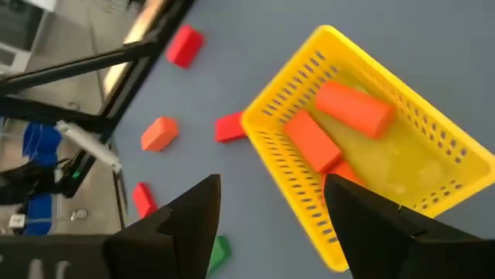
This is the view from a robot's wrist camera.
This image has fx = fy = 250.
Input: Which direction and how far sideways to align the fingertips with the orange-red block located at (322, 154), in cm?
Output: Right by 5.5 cm
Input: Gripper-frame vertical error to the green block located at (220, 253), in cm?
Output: Down by 16.6 cm
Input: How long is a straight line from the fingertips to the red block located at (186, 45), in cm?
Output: 34.9 cm
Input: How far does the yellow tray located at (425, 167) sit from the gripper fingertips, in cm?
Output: 14.6 cm
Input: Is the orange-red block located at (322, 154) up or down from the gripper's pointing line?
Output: Down
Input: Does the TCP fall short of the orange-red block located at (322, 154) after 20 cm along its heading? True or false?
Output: False
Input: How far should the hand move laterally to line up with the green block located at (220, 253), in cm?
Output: Left by 4.3 cm
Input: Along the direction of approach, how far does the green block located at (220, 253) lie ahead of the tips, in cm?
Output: 12.8 cm
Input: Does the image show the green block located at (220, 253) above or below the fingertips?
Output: Below
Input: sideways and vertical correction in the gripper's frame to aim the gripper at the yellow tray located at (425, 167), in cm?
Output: Right by 12.3 cm; down by 2.8 cm
